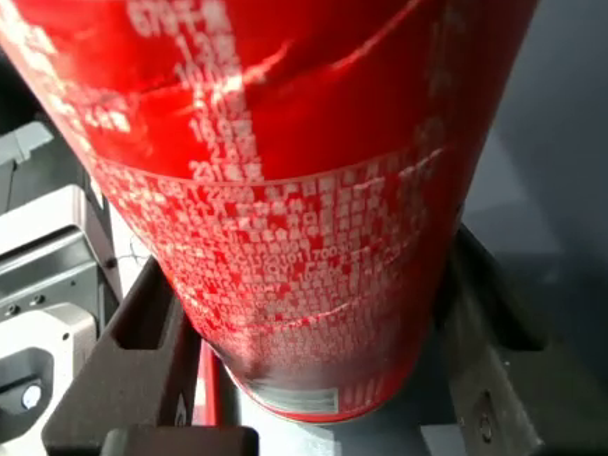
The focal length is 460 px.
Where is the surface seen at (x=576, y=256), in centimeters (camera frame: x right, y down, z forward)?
(9.6, 1.0, 16.4)

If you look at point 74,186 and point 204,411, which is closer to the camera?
point 204,411

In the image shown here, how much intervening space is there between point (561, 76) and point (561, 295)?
0.105 metres

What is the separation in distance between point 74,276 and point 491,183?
1.190 feet

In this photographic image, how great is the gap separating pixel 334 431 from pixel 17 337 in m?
0.326

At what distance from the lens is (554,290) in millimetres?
161

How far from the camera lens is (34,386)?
1.134ft

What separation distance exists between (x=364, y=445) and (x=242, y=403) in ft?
0.154

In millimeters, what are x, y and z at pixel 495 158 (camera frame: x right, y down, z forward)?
(80, -29, 193)

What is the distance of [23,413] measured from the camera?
0.333 meters

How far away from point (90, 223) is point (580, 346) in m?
0.395

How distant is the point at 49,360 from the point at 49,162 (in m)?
0.215

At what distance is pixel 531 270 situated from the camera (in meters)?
0.166

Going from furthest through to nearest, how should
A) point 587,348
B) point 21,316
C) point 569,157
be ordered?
point 21,316 > point 569,157 > point 587,348

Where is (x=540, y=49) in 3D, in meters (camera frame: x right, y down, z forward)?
(0.111, -0.084, 0.217)

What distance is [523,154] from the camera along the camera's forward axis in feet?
0.626

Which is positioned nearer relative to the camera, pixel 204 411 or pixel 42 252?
pixel 204 411

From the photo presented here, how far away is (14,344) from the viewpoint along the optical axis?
363mm

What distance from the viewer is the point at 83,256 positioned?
0.409 meters

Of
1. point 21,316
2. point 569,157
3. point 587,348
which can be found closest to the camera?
point 587,348

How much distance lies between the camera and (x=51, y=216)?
41.6 cm

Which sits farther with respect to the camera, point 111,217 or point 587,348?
point 111,217

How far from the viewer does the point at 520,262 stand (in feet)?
0.554
